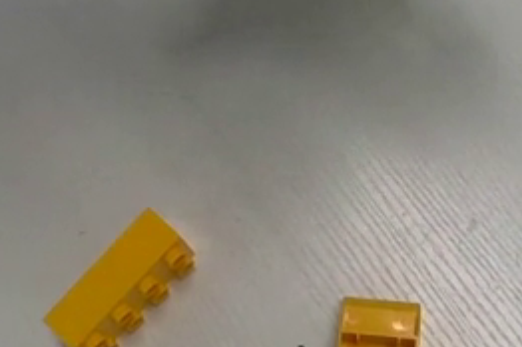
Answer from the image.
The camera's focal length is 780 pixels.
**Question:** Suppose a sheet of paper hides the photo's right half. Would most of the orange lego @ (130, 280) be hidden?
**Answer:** no

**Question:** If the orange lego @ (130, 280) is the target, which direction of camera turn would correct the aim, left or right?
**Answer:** left

